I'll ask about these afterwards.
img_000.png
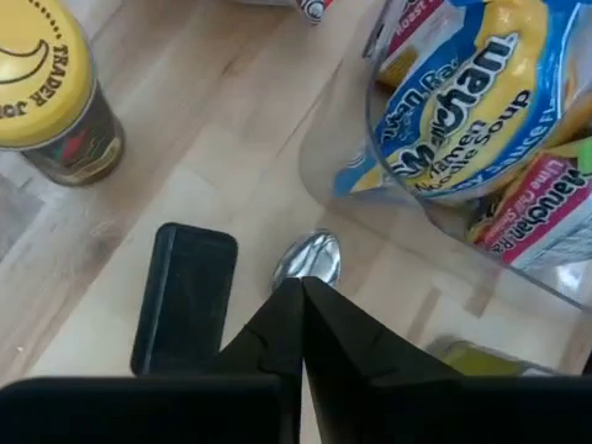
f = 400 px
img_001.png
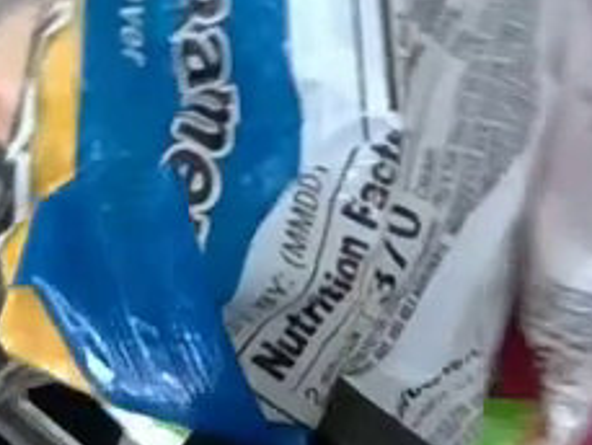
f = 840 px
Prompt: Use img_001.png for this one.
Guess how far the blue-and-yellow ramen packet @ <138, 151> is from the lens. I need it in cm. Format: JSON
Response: {"result_cm": 9.2}

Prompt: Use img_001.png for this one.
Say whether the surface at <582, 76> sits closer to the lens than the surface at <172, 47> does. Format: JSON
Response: {"result": false}

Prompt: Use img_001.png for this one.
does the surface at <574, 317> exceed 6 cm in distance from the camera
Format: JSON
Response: {"result": true}

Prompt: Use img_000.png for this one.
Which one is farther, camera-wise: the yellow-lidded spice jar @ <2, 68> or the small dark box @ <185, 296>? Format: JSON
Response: {"result": "small dark box"}

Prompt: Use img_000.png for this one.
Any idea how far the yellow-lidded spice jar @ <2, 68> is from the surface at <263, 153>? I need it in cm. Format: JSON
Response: {"result_cm": 14.9}

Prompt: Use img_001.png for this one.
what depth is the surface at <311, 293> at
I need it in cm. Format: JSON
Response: {"result_cm": 9.1}

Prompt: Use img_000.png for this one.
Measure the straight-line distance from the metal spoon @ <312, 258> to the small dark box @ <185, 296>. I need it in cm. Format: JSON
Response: {"result_cm": 9.4}

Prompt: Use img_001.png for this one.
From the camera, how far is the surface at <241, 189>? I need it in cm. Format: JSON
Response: {"result_cm": 9.1}

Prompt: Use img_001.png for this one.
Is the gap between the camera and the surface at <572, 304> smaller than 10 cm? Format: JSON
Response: {"result": false}

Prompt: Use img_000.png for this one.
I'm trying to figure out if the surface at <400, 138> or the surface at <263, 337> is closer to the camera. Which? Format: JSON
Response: {"result": "surface at <263, 337>"}

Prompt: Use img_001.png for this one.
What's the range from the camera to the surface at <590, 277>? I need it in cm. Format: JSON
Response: {"result_cm": 12.5}

